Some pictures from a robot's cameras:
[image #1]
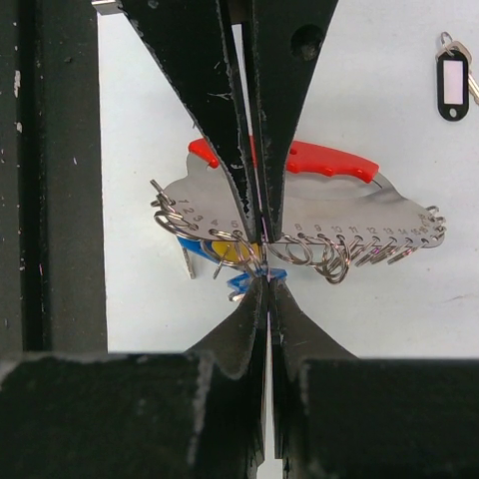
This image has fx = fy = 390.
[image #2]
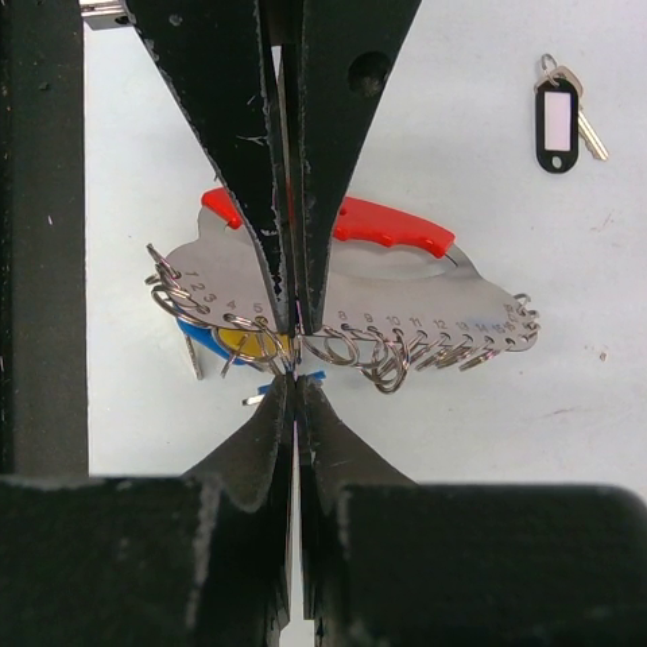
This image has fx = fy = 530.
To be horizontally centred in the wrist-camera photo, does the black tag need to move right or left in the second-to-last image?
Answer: left
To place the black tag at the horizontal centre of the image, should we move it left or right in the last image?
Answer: left
